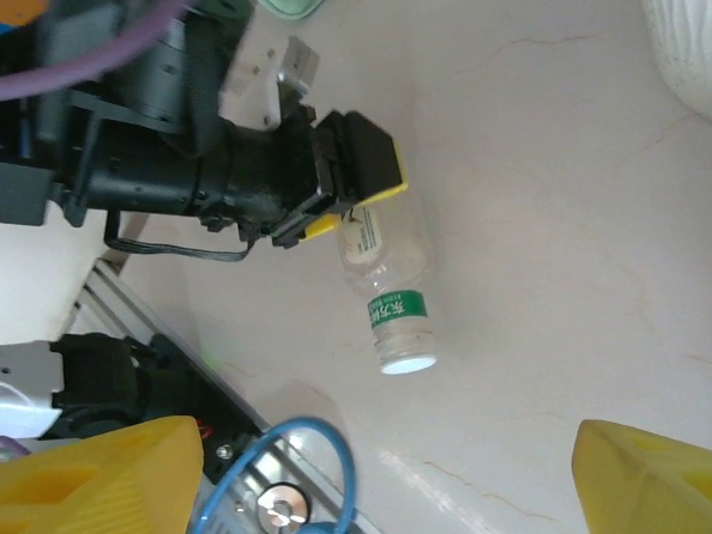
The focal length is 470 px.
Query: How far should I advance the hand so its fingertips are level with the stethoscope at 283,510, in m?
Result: Approximately 0.191 m.
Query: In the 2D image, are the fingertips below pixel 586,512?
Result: No.
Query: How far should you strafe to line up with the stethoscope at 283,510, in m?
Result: 0.085 m to the left.
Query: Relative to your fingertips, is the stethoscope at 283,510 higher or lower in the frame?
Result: Lower.
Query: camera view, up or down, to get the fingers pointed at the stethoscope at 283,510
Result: Down.
